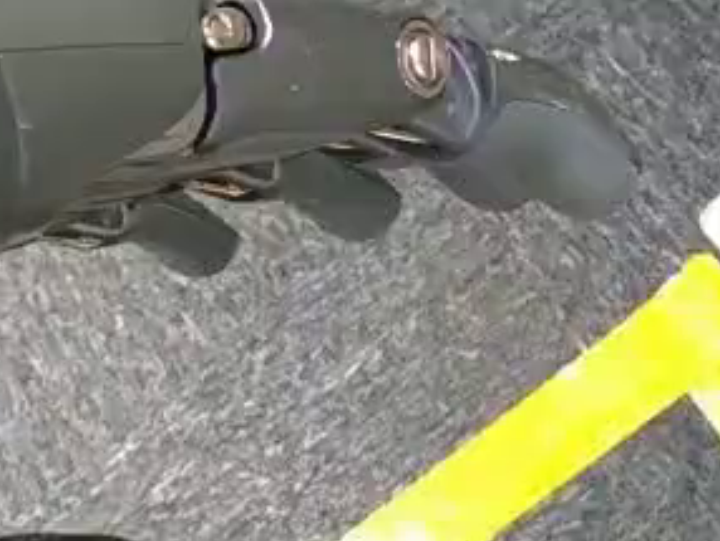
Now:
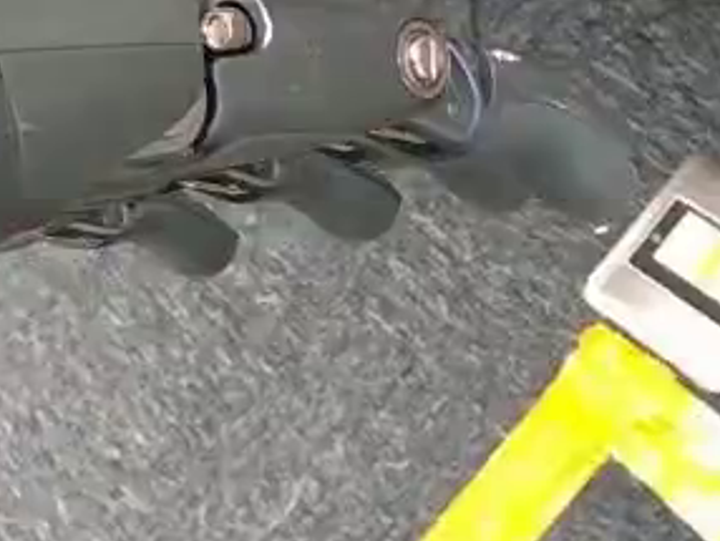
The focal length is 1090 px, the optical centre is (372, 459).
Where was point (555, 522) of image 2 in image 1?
[614, 447]
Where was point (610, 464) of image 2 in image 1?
[684, 402]
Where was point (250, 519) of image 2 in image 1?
[306, 376]
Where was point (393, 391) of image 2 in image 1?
[479, 277]
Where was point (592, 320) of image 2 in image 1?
[702, 248]
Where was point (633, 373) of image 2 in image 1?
out of view
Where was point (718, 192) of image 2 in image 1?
out of view
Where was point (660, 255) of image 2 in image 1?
out of view
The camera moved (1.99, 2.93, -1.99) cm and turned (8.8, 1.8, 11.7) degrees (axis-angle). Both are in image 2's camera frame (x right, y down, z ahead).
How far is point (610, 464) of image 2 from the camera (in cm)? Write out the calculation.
Same point in image 1: (684, 402)
Lens distortion: small
With the camera's turn undone = (684, 402) rotated by (-8.8, -1.8, -11.7) degrees = (646, 510)
Shift in y = 510 - 464 = 46 px
Pixels from centre = 510 - 459 = 51 px
Depth = (focal length * move down - pixels from centre * move ahead) / shift = (1090 * 2.93 - 51 * (-1.99)) / 46 = (3193.7 - (-101.49)) / 46 = 3295.19 / 46 = 71.6 cm
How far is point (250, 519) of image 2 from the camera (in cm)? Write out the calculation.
Same point in image 1: (306, 376)
Lens distortion: small
With the camera's turn undone = (306, 376) rotated by (-8.8, -1.8, -11.7) degrees = (273, 561)
Shift in y = 561 - 519 = 42 px
Pixels from centre = 561 - 459 = 102 px
Depth = (focal length * move down - pixels from centre * move ahead) / shift = (1090 * 2.93 - 102 * (-1.99)) / 42 = (3193.7 - (-202.98)) / 42 = 3396.68 / 42 = 80.9 cm
